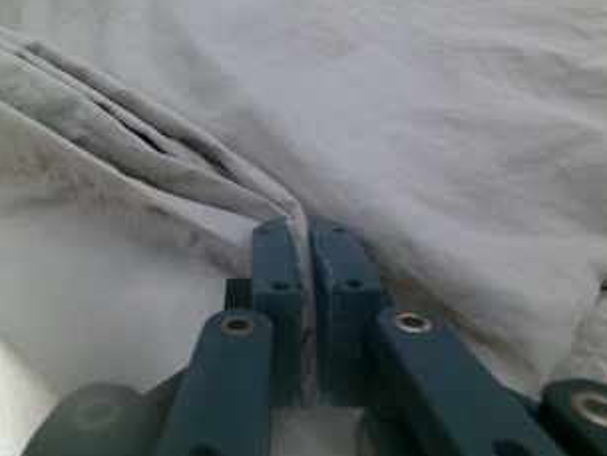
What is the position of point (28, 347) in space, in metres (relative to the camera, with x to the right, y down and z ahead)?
(-0.070, 0.031, 0.103)

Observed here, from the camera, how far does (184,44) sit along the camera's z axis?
0.177 metres

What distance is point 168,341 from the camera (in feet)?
0.328

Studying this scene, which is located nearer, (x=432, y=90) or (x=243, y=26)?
(x=432, y=90)

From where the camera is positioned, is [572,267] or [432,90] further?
[432,90]

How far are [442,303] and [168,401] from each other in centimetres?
6.3

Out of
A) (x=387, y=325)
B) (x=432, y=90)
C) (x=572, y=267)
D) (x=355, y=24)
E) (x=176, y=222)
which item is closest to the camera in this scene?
(x=387, y=325)

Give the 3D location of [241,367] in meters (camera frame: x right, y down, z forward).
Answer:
(-0.009, 0.020, 0.060)

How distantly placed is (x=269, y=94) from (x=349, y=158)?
48mm

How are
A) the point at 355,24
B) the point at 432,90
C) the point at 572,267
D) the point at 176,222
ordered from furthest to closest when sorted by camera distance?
the point at 355,24 → the point at 432,90 → the point at 176,222 → the point at 572,267

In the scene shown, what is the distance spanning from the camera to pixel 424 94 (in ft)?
0.487

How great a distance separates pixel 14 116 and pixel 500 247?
0.156 metres

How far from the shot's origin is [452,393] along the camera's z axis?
0.057 m

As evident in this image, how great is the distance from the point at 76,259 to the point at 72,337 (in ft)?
0.085

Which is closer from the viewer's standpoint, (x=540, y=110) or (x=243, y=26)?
(x=540, y=110)

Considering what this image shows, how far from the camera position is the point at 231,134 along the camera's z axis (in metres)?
0.147

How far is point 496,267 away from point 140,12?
182 mm

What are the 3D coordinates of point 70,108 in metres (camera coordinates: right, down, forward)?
(-0.084, -0.043, 0.148)

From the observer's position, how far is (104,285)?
0.114m

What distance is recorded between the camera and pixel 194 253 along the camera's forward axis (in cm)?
12.1

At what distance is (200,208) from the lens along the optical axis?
12.8 cm

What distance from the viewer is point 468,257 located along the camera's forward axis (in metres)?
0.099

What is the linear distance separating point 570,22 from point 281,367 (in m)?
0.148
